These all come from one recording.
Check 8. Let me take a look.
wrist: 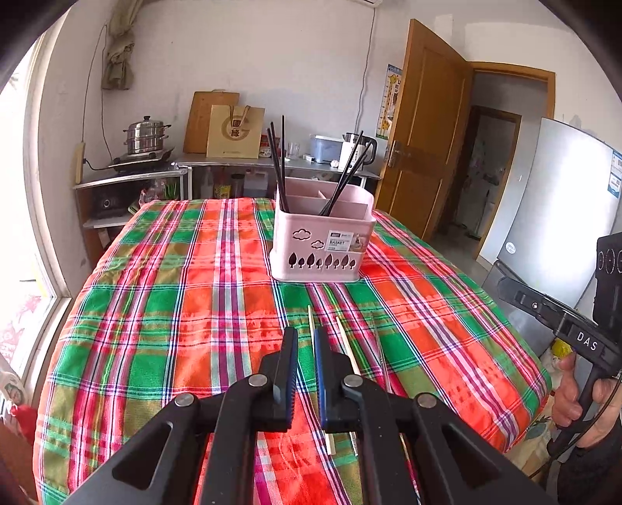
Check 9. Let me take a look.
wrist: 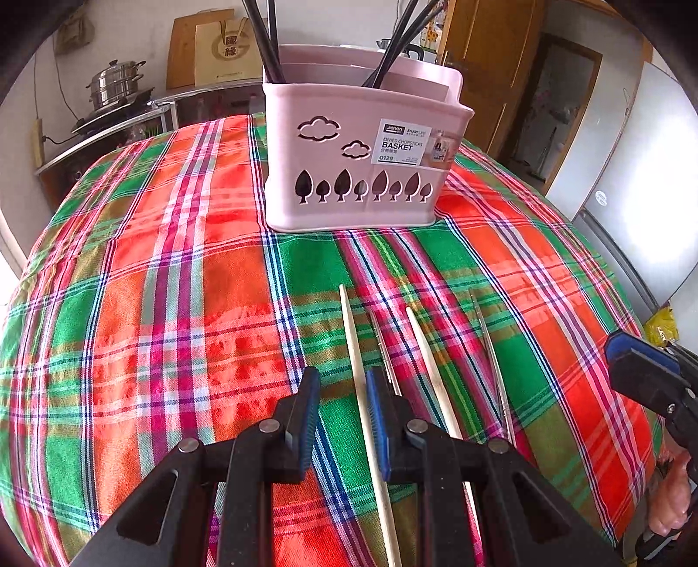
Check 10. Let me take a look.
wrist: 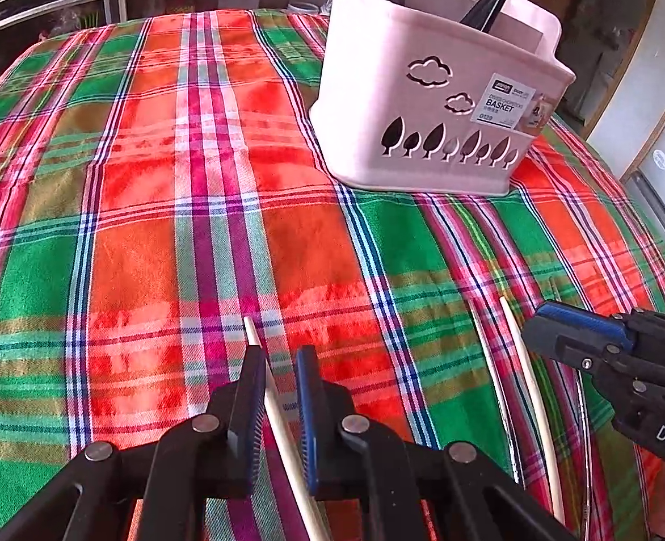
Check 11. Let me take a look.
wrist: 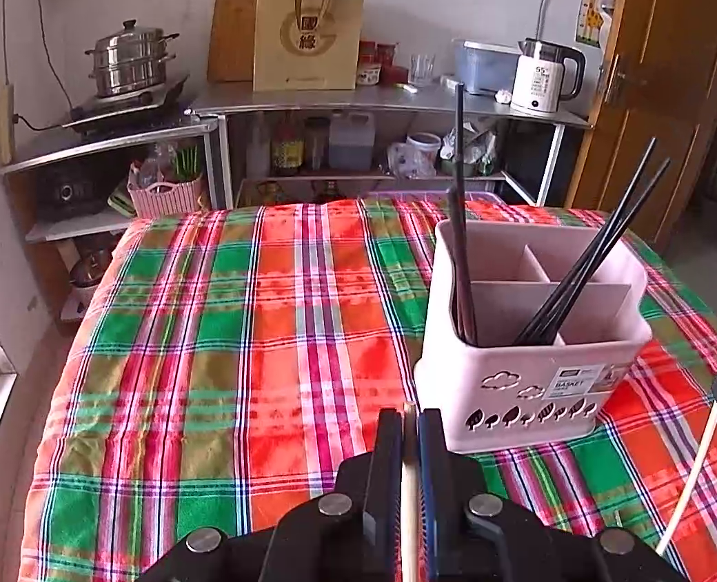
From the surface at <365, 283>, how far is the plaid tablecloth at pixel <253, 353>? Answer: 14.6 cm
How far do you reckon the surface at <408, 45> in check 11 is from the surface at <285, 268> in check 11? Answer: 127.3 cm
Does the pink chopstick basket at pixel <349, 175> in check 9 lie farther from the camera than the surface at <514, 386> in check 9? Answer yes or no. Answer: yes
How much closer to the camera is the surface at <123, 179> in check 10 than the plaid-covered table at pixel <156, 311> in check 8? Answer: 9.7 cm
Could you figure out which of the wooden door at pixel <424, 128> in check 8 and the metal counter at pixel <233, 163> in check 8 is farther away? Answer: the wooden door
